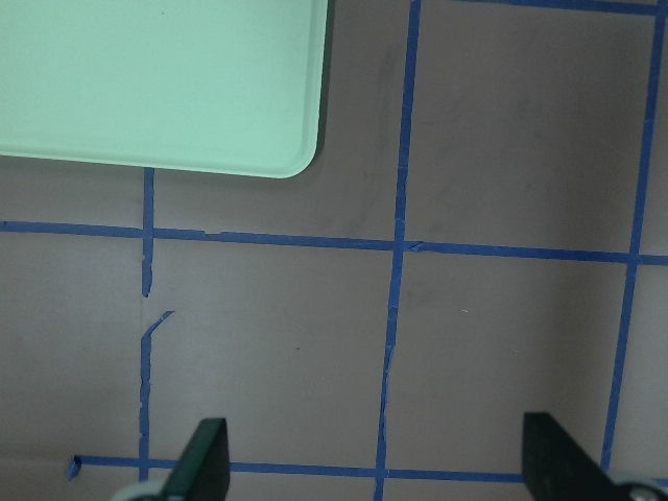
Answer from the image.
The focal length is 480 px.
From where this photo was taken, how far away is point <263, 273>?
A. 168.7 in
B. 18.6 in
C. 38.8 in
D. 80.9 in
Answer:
B.
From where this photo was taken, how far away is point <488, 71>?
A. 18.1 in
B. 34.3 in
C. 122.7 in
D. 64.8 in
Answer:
A.
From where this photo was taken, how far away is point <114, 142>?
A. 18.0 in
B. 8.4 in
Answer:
A.
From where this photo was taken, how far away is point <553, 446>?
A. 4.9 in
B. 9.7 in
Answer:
A.
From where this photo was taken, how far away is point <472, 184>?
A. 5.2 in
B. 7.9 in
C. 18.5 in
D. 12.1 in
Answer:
C.
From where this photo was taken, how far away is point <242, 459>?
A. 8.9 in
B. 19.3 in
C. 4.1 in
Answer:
B.
